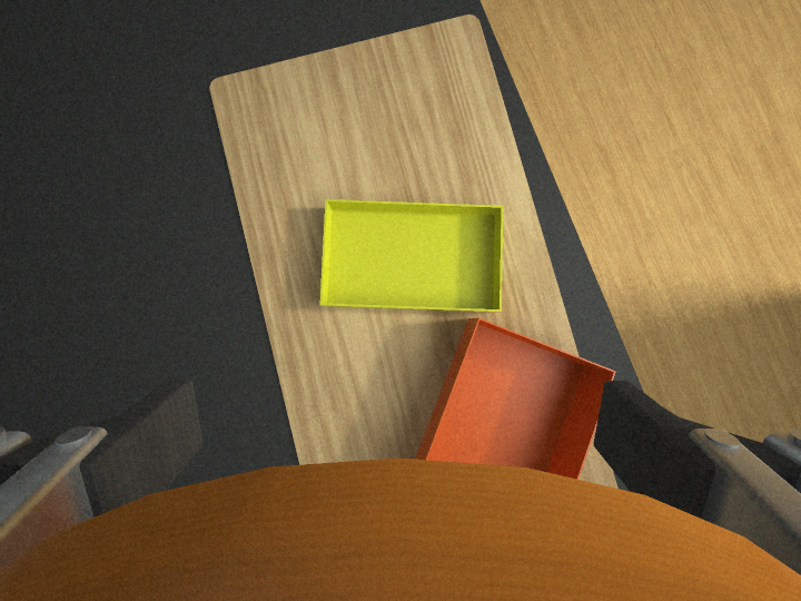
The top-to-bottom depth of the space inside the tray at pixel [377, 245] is 1.1 inches.
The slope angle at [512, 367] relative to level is 0°.
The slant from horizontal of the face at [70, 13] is 0°.
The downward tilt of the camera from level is 86°.
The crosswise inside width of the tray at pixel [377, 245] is 4.7 inches.
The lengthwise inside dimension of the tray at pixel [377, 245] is 8.0 inches.
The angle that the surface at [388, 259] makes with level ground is 0°.
